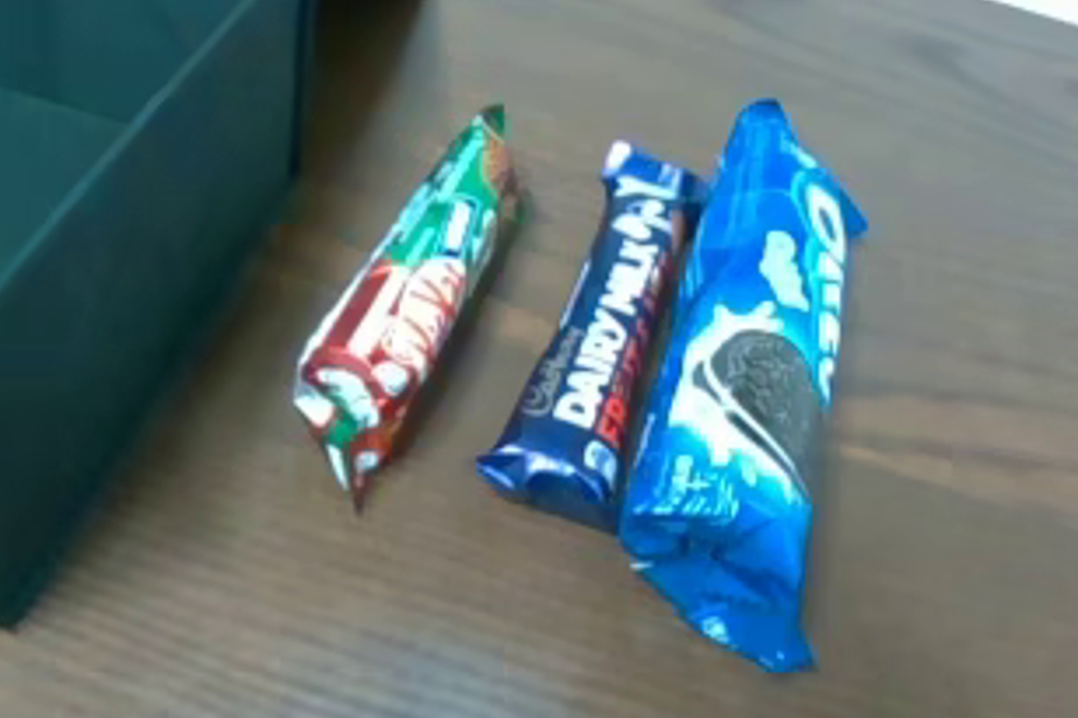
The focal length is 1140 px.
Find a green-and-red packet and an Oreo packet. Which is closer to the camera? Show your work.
Green-and-red packet: pixel (383, 334), depth ≈ 28.6 cm
Oreo packet: pixel (719, 509), depth ≈ 24.7 cm
Comparison: 24.7 < 28.6
Answer: Oreo packet
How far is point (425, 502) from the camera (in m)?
0.29
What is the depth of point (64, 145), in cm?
35.2
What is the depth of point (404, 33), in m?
0.44
